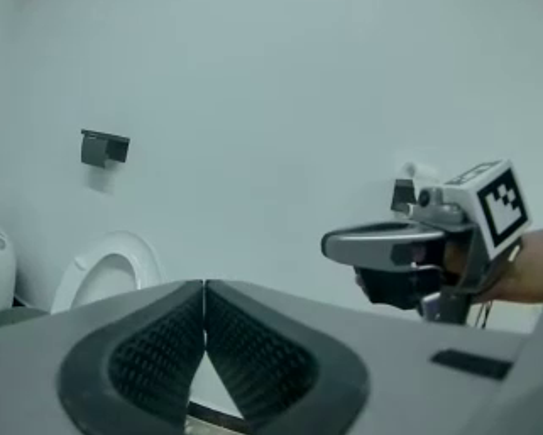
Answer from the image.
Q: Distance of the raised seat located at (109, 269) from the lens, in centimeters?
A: roughly 63.1 cm
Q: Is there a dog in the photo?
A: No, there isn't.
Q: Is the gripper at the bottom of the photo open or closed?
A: Closed, with its tips touching.
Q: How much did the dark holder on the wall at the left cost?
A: I can't tell its price from the photo.
